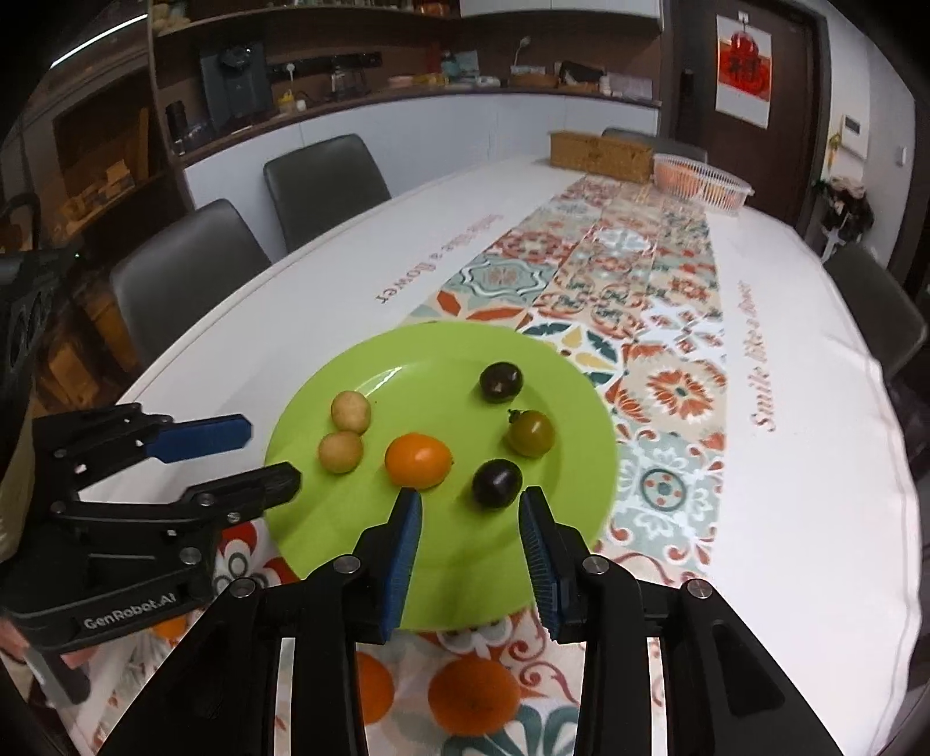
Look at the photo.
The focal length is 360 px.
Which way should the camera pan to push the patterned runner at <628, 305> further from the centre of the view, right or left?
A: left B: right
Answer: A
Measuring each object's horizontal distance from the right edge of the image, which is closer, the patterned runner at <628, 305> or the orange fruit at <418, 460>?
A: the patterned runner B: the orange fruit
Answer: A
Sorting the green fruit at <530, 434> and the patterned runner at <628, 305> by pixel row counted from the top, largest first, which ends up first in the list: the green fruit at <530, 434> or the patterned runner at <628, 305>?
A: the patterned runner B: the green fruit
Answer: B
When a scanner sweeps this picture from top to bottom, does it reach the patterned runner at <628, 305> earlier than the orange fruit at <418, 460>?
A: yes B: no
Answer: A
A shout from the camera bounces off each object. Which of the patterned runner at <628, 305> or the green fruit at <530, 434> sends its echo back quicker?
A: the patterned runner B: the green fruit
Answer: B
